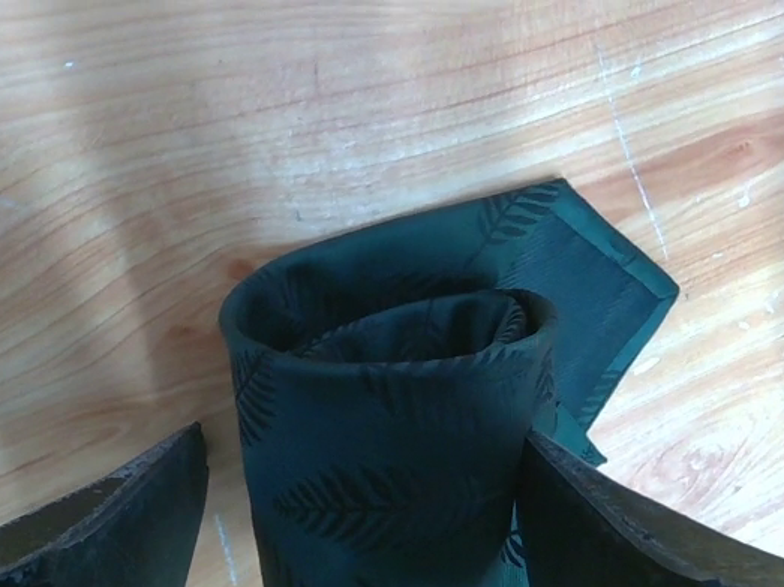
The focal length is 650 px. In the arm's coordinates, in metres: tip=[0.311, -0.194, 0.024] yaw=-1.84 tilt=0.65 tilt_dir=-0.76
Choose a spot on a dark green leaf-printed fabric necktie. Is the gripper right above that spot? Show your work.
Dark green leaf-printed fabric necktie: at (439, 333)
Going straight down, the gripper lands at: (359, 441)
Offset right in the image: about 0.018 m
Offset up in the image: about 0.026 m
Image right, in the arm's axes = (cos(yaw), sin(yaw)) = (cos(-1.84), sin(-1.84)) = (-0.266, -0.964)
Image up, in the arm's axes = (-sin(yaw), cos(yaw)) = (0.964, -0.266)
Move = offset right * image right + offset up * image up = 0.018 * (-0.266, -0.964) + 0.026 * (0.964, -0.266) = (0.020, -0.024) m
Goal = tip + move = (0.311, -0.194) + (0.020, -0.024) = (0.331, -0.218) m
Length of the move = sqrt(0.020^2 + (-0.024)^2) = 0.031 m
Lined up (within 0.02 m)? 0.031 >= 0.02, so no
